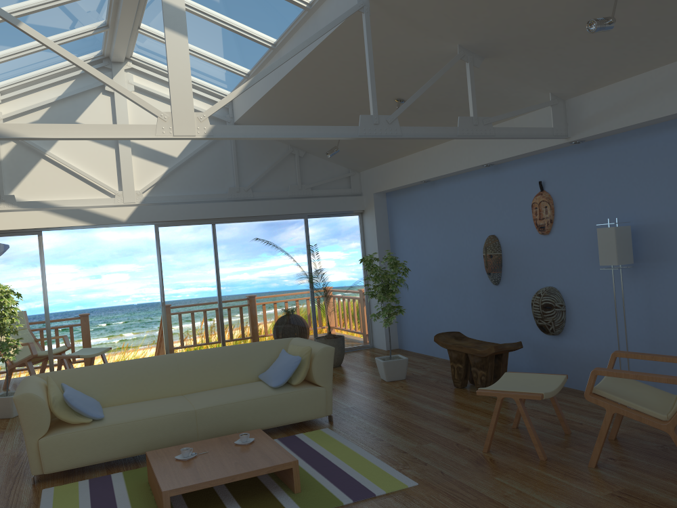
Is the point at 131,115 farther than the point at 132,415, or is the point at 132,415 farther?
the point at 131,115

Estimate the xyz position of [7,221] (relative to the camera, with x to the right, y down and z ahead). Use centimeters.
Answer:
(-376, -36, 680)

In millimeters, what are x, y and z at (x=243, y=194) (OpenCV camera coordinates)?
(-1263, -787, 7971)

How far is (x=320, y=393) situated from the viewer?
197 inches

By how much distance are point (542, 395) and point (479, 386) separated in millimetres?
1770

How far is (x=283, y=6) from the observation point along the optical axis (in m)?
5.38

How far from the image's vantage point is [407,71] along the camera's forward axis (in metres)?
5.30

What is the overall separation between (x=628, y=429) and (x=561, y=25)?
9.40ft

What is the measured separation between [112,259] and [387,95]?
9590mm

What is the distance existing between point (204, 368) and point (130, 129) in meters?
2.40

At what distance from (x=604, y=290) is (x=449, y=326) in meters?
2.42

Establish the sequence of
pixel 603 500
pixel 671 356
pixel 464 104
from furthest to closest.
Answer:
pixel 464 104, pixel 671 356, pixel 603 500

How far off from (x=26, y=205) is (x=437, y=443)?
5.40m

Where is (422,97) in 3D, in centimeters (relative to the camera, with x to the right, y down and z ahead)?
(80, -149, 575)

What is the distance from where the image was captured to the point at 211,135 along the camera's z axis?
385 cm

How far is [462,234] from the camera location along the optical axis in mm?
6899

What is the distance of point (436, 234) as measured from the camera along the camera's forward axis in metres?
7.38

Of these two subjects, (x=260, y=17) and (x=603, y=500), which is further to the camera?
(x=260, y=17)

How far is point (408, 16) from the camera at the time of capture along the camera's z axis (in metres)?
4.45

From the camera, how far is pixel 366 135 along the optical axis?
4.31 m

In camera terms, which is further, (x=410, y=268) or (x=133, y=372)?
(x=410, y=268)

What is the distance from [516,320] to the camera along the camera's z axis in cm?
616

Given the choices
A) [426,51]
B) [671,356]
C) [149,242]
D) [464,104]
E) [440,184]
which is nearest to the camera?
[671,356]
